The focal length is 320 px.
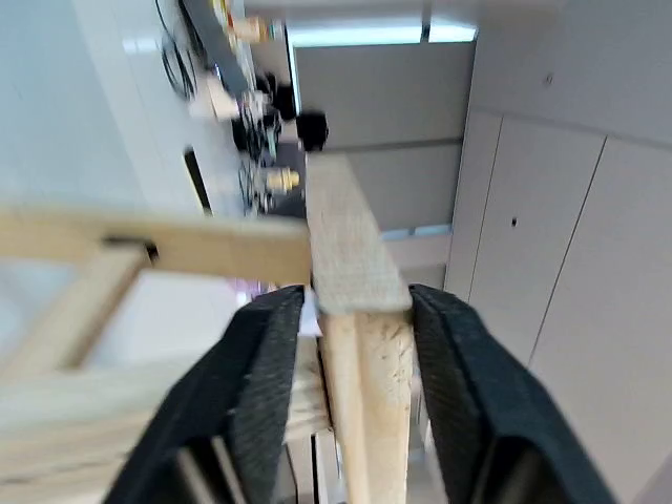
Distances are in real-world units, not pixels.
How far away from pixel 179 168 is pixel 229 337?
1.706 ft

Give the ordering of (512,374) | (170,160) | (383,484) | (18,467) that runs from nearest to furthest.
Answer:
(512,374) → (18,467) → (383,484) → (170,160)

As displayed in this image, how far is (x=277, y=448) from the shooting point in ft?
0.237

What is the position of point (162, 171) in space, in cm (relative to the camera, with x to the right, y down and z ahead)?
(-25.4, -13.9, 43.8)

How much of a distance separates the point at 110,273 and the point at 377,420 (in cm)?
14.2

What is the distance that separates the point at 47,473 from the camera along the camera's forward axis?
0.082 meters

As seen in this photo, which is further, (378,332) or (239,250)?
(239,250)

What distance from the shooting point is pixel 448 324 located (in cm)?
7.0

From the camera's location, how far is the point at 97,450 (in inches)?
3.28

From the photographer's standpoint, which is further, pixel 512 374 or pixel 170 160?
pixel 170 160

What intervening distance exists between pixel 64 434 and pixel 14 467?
0.58 inches

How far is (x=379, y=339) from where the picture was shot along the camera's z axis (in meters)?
0.093

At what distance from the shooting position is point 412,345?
0.094 metres

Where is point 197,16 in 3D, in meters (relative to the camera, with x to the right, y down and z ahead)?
(-0.289, -0.496, 0.614)

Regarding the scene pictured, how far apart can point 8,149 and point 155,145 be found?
24.4cm

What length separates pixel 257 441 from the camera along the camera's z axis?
0.206ft

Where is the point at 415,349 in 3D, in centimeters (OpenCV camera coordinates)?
(2.1, 2.3, 9.8)

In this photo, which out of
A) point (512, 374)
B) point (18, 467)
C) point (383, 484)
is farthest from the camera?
point (383, 484)

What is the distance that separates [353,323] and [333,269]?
0.023 m

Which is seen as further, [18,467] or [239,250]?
[239,250]

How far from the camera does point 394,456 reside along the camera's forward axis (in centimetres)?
11.2

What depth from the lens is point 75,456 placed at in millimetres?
83
